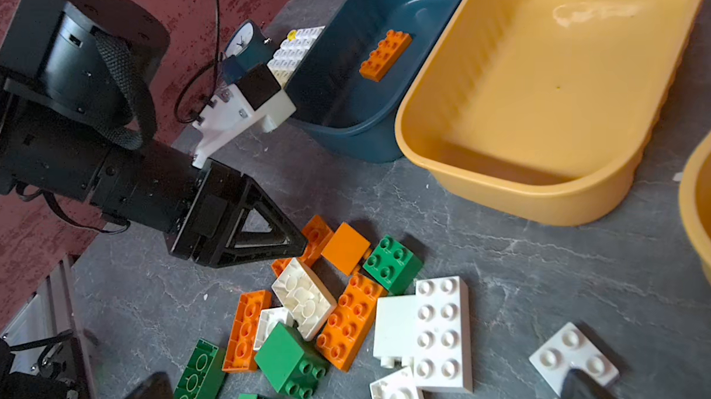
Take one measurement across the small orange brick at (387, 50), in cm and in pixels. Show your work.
Actual size: about 6.6 cm
Edges: (367, 77), (403, 32)
Size in the image = sqrt((403 - 367)^2 + (77 - 32)^2) = 58 px
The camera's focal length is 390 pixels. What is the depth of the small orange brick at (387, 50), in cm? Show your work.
Distance from the camera = focal length * actual size / size in the image = 390 * 6.6 / 58 = 44.4 cm
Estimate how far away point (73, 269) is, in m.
0.625
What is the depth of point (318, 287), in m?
0.317
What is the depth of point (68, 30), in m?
0.213
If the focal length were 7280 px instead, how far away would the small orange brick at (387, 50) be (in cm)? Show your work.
Distance from the camera = focal length * actual size / size in the image = 7280 * 6.6 / 58 = 828.4 cm
